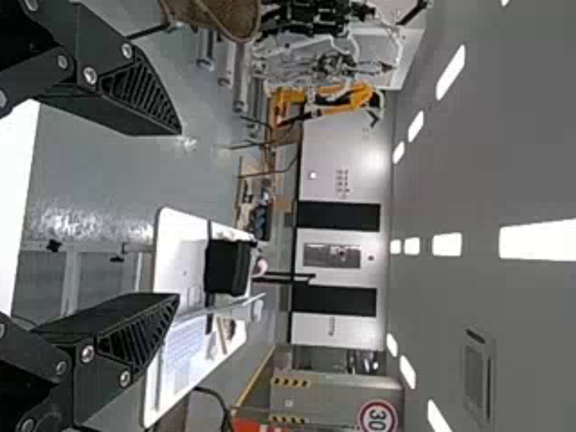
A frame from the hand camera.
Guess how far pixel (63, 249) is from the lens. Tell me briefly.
Estimated at 1.22 m.
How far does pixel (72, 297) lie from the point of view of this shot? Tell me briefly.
1.25 m, roughly.
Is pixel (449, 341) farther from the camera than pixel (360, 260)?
No.
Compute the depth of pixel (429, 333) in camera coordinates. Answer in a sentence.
It's about 5.87 m away.
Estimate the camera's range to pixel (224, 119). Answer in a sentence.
I'd estimate 3.96 m.
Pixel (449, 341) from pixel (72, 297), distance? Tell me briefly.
Roughly 4.73 m in a straight line.
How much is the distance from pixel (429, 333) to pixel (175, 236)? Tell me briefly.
roughly 5.58 m
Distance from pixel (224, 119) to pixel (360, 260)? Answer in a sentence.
The distance is about 6.10 m.
